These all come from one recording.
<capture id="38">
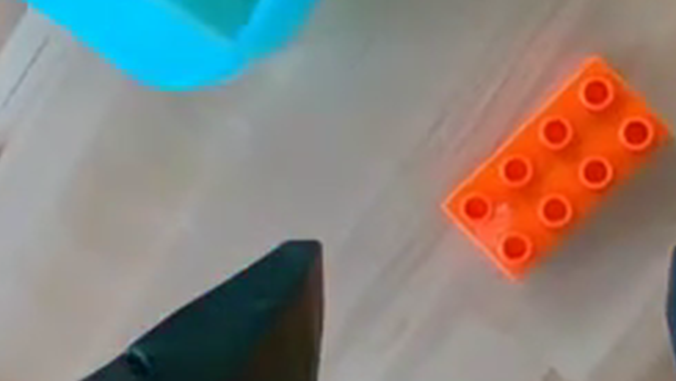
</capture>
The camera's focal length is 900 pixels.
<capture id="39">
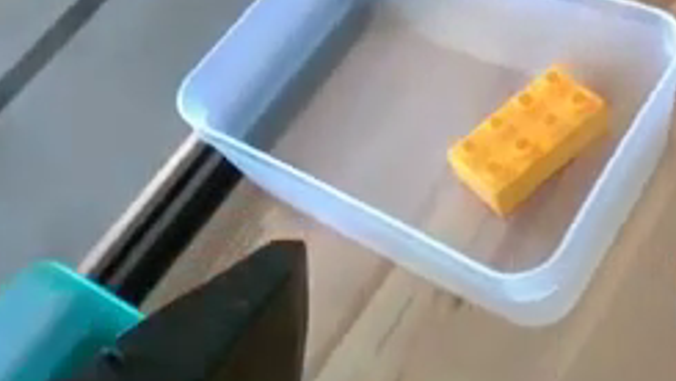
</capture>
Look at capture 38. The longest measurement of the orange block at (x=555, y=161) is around 0.064 m.
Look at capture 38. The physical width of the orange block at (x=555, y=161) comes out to 0.032 m.
